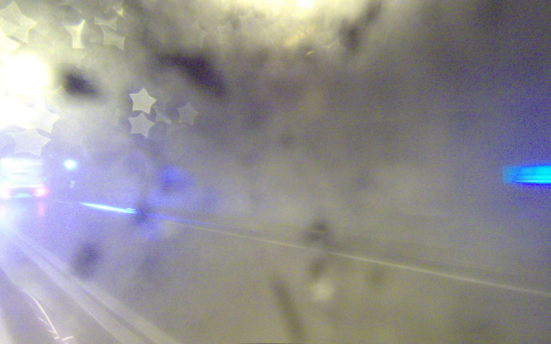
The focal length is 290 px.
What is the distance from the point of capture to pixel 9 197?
1645 cm

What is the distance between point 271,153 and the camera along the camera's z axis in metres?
8.65

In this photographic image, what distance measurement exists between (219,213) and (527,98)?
27.3 feet

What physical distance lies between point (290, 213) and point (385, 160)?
2.87m

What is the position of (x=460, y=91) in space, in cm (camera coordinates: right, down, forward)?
(360, -147, 545)

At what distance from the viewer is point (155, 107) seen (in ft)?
40.5

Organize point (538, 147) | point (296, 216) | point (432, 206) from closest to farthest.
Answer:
point (538, 147) < point (432, 206) < point (296, 216)

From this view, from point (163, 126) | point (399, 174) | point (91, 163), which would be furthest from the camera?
point (91, 163)

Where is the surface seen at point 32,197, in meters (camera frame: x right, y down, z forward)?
(-13.59, 1.49, 16.30)

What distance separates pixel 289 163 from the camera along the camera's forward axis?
8168mm

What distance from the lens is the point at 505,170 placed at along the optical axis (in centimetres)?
503

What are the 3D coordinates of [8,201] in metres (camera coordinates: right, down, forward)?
(-14.24, 1.59, 15.50)

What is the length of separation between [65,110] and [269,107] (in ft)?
40.2

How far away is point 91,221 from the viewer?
32.0 feet

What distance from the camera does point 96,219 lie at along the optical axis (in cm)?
1012

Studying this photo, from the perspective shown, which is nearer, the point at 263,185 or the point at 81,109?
the point at 263,185

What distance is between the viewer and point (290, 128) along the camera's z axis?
8.13m

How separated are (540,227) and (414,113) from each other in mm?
2816

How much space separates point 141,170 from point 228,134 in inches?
271

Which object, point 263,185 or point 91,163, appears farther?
point 91,163

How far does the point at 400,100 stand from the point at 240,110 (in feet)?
16.1

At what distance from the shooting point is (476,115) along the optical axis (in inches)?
208

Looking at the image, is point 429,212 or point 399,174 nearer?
point 429,212
